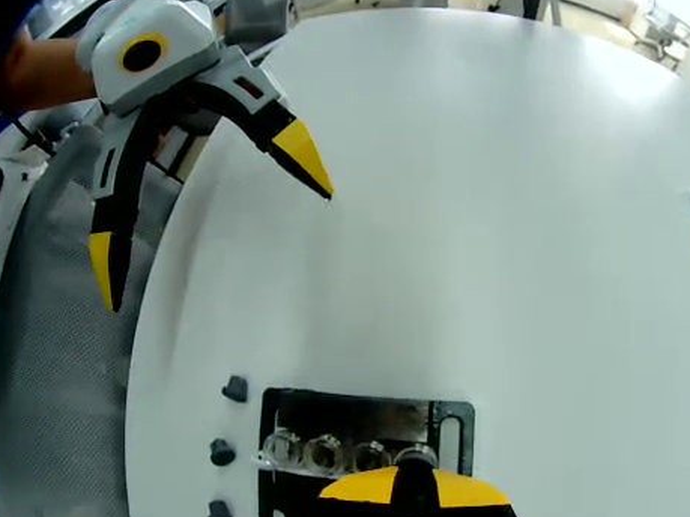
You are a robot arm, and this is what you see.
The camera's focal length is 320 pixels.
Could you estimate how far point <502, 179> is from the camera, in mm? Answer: Maybe 244 mm.
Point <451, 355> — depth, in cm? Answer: 18.8 cm from the camera.
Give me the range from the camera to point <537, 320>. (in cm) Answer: 18.5 cm or so.
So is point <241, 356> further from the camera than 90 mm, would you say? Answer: yes
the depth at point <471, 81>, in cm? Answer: Depth: 32.0 cm.
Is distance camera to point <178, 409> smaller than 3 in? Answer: no
